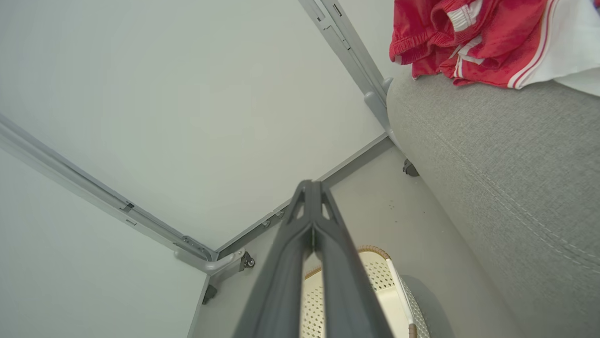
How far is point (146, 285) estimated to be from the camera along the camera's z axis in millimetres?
819

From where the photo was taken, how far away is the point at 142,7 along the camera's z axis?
2.095ft

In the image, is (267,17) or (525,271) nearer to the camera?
(525,271)

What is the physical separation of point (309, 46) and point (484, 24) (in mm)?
517

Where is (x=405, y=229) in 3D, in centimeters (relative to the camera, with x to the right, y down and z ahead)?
(27.6, 15.9, 63.3)

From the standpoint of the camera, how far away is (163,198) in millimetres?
972

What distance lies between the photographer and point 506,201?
21.3cm

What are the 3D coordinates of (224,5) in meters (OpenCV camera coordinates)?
(-0.203, -0.440, 0.646)

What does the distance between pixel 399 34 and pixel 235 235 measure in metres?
0.999

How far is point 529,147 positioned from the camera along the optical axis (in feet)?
0.676

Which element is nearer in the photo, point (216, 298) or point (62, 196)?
point (62, 196)

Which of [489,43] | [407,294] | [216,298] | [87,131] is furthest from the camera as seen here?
[216,298]

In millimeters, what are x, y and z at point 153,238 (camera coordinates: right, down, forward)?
(-562, 266, 928)

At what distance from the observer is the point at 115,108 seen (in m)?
0.777

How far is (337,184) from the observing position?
96.9cm

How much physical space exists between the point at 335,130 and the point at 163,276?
2.662ft

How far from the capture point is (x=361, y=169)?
93.0cm

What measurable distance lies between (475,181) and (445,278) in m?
0.349

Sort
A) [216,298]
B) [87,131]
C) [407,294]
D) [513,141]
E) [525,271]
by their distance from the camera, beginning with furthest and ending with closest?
[216,298] > [87,131] > [407,294] > [513,141] > [525,271]

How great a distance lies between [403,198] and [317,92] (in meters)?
0.418

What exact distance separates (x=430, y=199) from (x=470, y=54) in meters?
0.448

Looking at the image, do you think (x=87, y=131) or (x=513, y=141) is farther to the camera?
(x=87, y=131)

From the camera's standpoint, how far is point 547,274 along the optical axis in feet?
0.589
